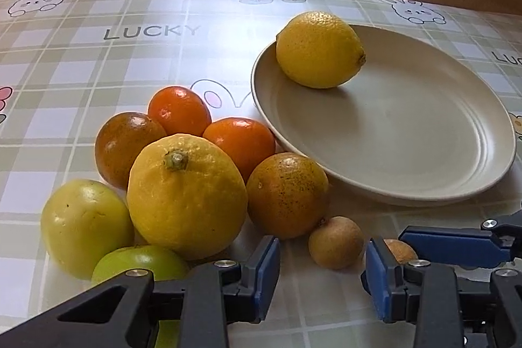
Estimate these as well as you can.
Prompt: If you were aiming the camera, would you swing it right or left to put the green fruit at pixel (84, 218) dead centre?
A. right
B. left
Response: B.

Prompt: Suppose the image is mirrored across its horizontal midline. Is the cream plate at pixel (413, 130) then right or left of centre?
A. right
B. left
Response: A.

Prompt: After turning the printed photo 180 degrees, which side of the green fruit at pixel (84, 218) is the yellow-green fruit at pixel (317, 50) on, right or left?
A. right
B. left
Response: B.

